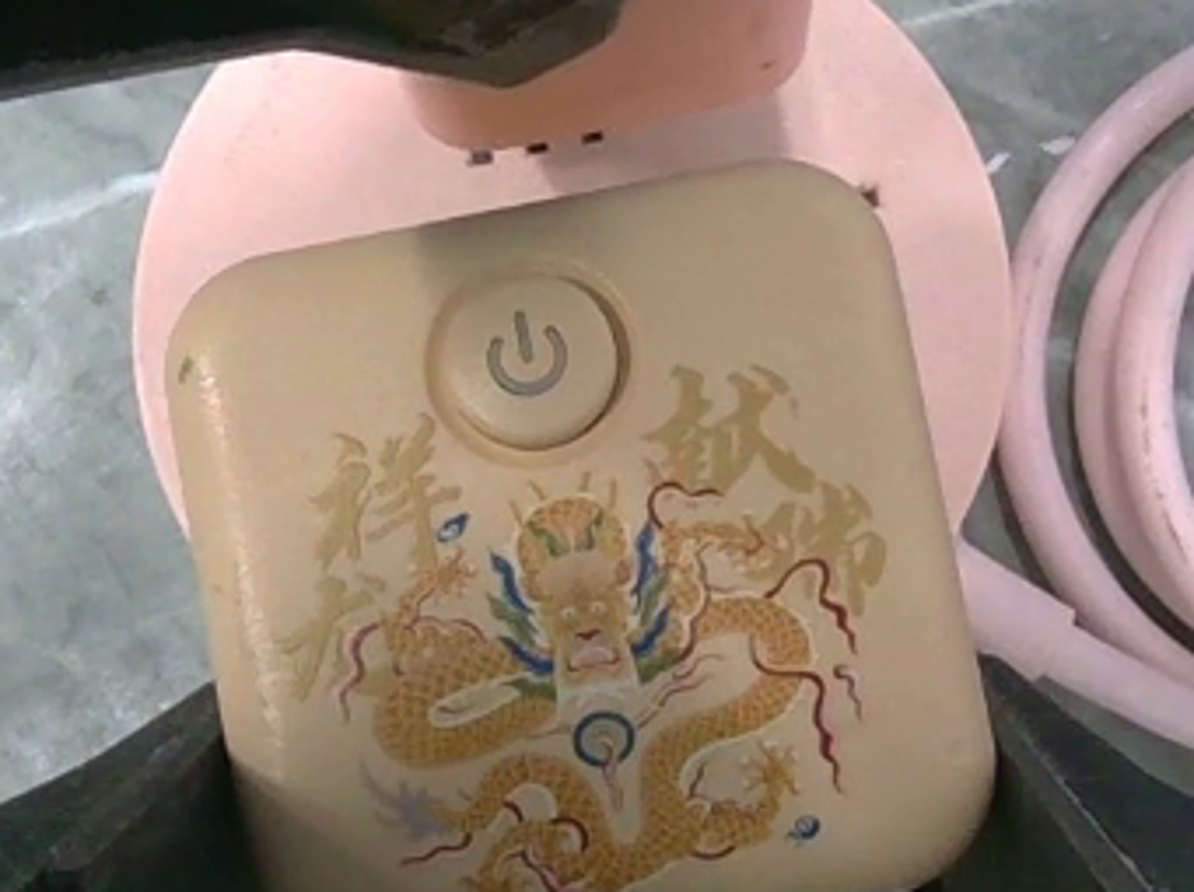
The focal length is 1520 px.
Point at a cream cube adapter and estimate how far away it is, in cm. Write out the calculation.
Position in the image: (600, 704)
Opposite edges: (212, 644), (941, 506)
Span in the image = √((941 - 212)² + (644 - 506)²) = 742 px
True span ≈ 5.5 cm
Distance = focal length · true span / span in the image = 1520 · 5.5 / 742 = 11.3 cm
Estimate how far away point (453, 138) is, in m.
0.165
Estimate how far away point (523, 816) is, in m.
0.110
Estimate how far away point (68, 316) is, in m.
0.204
